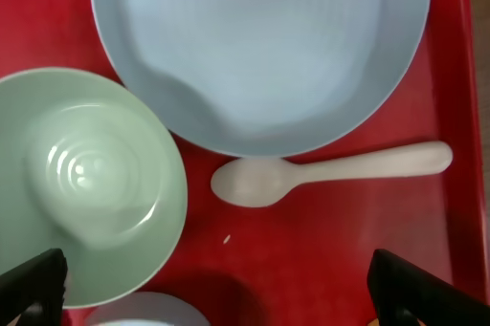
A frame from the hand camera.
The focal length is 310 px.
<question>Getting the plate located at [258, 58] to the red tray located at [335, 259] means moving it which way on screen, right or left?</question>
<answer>right</answer>
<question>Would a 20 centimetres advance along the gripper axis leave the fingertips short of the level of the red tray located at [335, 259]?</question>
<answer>no</answer>
